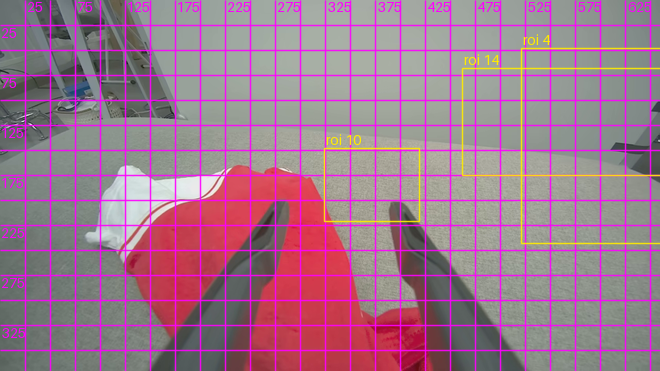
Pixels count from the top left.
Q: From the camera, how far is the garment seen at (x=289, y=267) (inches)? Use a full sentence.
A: Looking through the camera, the garment seen at (x=289, y=267) is about 6.8 inches away.
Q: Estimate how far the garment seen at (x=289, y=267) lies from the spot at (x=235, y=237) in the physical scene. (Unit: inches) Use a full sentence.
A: From the spot at (x=235, y=237) to the garment seen at (x=289, y=267) it is 2.1 inches.
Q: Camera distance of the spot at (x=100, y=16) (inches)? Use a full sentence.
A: As far as I can tell, the spot at (x=100, y=16) is 75.7 inches from the camera.
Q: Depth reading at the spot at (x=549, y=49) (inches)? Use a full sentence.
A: The distance from the camera to the spot at (x=549, y=49) is 17.3 inches.
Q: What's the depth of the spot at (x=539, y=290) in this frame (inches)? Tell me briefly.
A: The spot at (x=539, y=290) is at a depth of 7.6 inches.
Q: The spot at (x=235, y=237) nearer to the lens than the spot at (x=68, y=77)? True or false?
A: True
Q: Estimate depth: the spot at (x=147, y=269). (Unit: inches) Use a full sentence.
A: The picture puts the spot at (x=147, y=269) at a depth of 7.8 inches.
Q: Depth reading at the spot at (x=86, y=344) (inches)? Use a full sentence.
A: The camera is separated from the spot at (x=86, y=344) by 7.1 inches.
